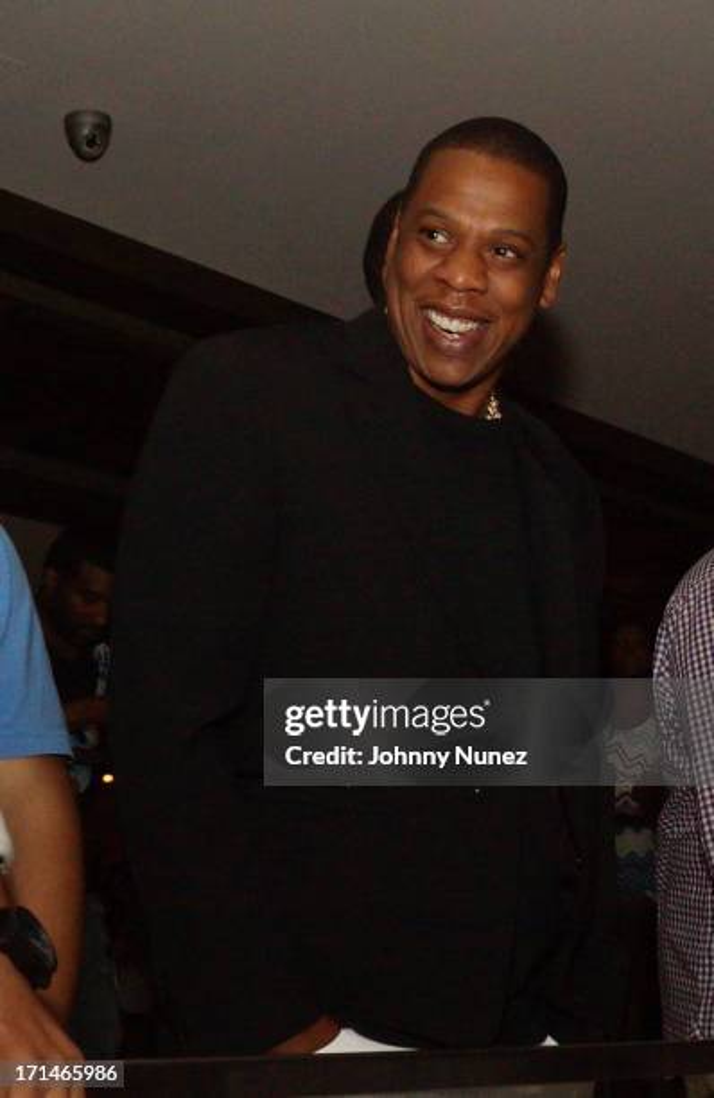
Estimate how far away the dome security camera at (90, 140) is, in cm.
418.8
